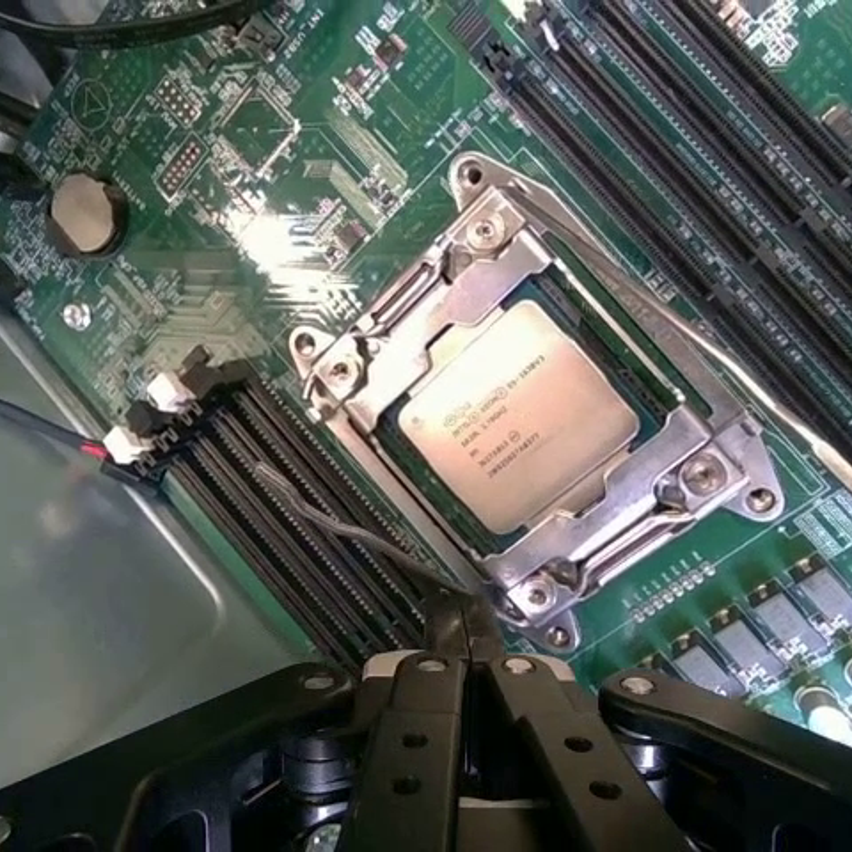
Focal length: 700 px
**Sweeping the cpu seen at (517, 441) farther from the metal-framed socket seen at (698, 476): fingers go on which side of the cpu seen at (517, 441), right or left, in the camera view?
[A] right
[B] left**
A

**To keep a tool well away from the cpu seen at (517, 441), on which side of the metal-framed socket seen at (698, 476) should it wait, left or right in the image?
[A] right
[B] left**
A

